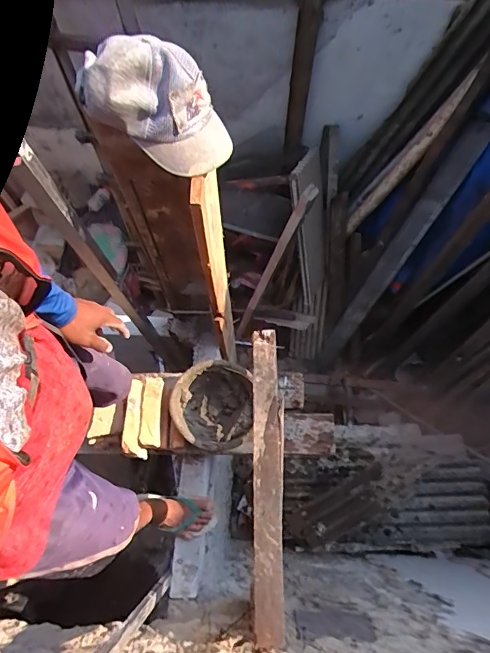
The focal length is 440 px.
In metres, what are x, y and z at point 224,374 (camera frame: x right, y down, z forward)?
(-0.058, 0.138, 1.266)

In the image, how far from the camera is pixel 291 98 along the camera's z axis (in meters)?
2.28

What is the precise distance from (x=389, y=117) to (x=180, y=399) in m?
1.93

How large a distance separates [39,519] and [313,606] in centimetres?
100.4

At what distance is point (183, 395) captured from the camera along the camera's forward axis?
123.3 cm

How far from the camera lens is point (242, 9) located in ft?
6.10

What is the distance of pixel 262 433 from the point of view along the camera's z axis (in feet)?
3.37

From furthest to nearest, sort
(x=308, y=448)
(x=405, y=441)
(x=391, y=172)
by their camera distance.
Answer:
1. (x=405, y=441)
2. (x=391, y=172)
3. (x=308, y=448)

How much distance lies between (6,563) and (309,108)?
7.668 feet

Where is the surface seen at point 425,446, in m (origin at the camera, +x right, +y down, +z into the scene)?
(1.003, 0.665, 2.462)

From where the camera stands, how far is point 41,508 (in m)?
0.58

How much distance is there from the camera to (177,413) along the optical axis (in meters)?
1.21

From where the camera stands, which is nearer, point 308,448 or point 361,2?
point 308,448

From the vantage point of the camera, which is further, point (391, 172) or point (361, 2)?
point (391, 172)

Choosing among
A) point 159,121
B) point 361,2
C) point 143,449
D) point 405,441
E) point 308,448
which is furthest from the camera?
point 405,441

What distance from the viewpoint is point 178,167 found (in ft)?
2.38

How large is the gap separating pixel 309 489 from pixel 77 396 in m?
2.16

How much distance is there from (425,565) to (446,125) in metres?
2.10

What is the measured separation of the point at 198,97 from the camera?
2.299 ft

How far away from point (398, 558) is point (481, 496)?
1.955 feet

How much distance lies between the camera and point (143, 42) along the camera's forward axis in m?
0.65

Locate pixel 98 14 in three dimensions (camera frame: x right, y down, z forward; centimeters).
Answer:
(-57.3, -122.0, 173.1)

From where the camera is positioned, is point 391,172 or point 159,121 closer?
point 159,121
